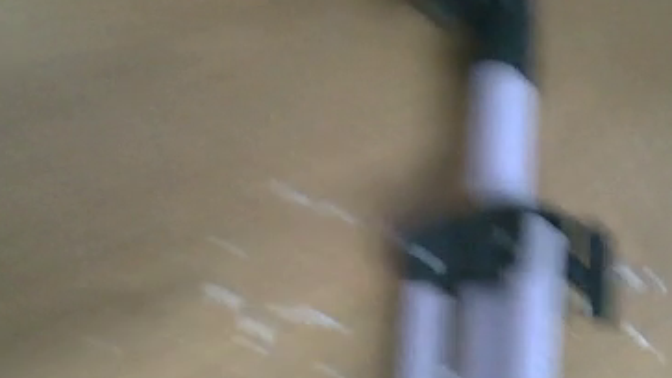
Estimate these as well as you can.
the white tube @ (504, 99) depth (inches) = 10.3
the white tube @ (504, 99)_width (inches) = 0.9
